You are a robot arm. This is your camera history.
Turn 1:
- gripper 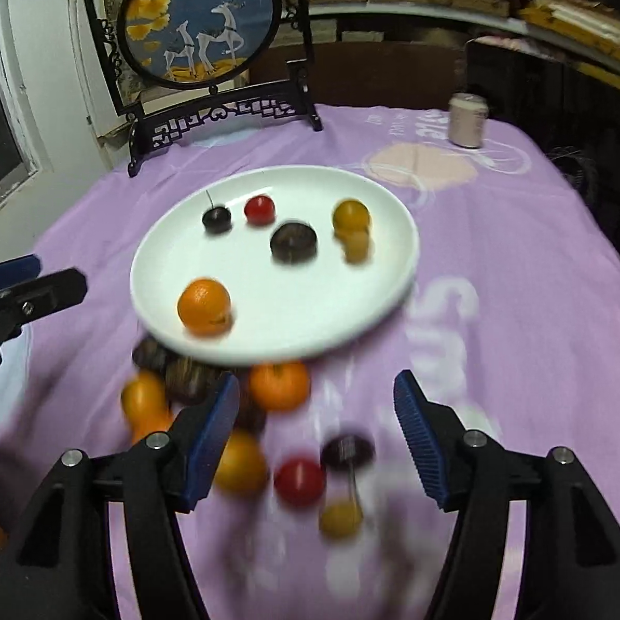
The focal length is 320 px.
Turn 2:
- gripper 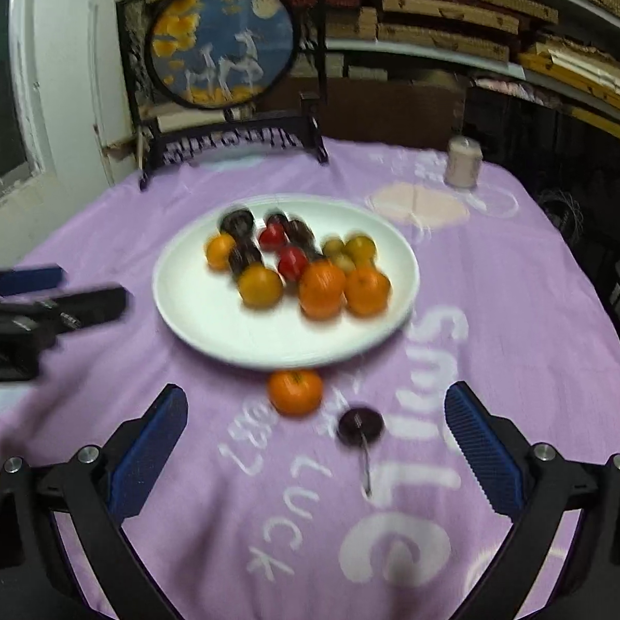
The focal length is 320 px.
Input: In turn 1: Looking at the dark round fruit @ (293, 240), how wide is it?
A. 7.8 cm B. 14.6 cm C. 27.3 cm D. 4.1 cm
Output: D.
